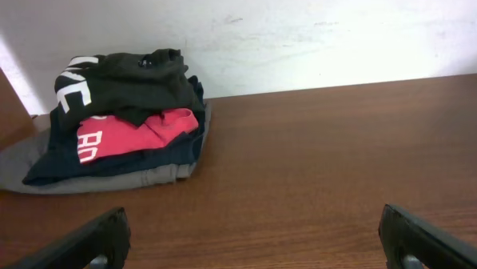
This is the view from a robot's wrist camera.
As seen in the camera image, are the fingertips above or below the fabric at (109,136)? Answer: below
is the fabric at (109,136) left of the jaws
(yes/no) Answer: yes
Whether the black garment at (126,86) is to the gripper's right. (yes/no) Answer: no
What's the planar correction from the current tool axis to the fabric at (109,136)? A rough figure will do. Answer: left by 0.20 meters and down by 0.10 meters
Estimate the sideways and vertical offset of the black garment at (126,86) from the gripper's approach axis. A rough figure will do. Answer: left by 0.19 meters and down by 0.04 meters
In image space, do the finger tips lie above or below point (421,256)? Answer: above
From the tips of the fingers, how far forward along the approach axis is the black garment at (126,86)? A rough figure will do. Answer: 0.30 meters
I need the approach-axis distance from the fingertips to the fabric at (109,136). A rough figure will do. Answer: 0.24 meters
